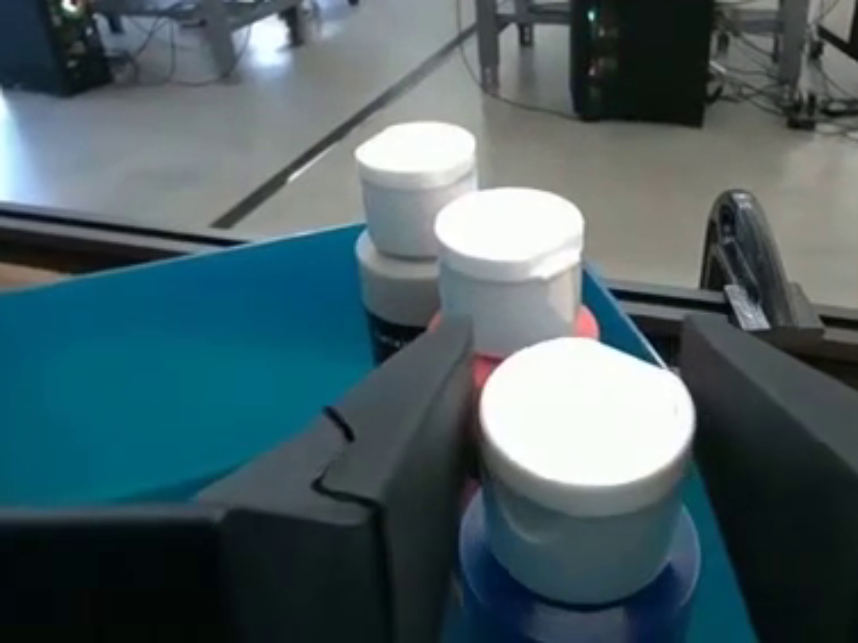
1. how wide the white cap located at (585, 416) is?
roughly 0.025 meters
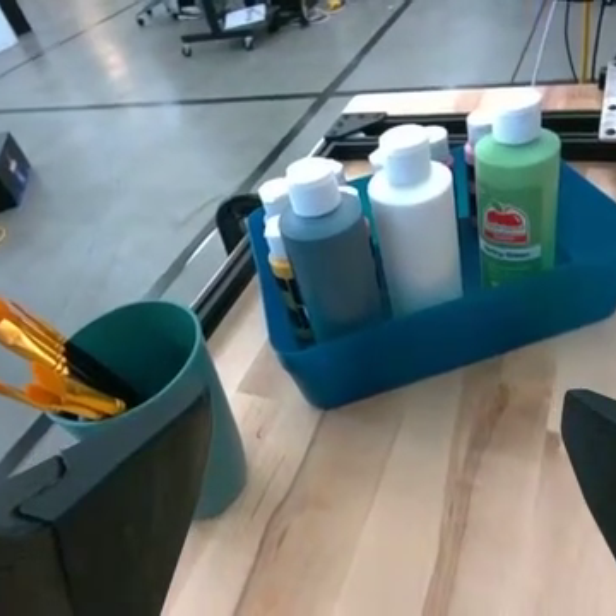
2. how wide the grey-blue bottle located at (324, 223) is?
roughly 0.046 meters
